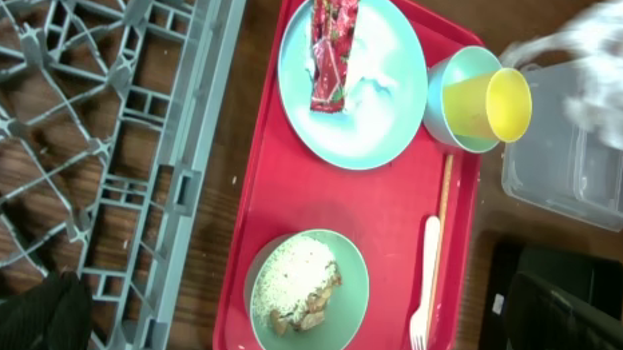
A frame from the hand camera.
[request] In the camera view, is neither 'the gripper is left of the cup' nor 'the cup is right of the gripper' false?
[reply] yes
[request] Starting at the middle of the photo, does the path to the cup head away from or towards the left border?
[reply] away from
